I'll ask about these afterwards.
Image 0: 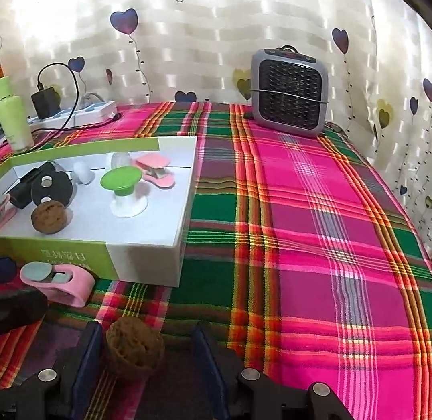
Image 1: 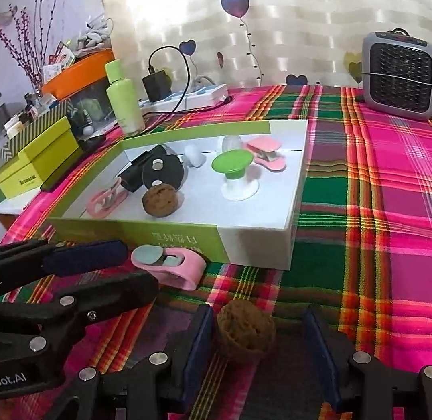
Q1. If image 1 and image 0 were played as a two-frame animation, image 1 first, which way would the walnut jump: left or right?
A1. left

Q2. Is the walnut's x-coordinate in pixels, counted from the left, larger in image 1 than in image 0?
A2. yes

